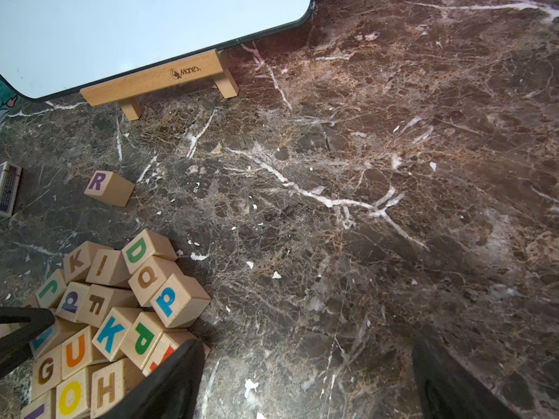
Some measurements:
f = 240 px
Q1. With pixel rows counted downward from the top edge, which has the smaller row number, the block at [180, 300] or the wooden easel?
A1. the wooden easel

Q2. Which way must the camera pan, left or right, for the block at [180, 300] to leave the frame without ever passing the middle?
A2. right

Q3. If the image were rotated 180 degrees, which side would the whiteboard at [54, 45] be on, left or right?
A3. right

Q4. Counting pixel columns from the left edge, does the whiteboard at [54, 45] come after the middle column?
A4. no

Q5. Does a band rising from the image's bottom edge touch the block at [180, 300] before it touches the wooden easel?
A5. yes

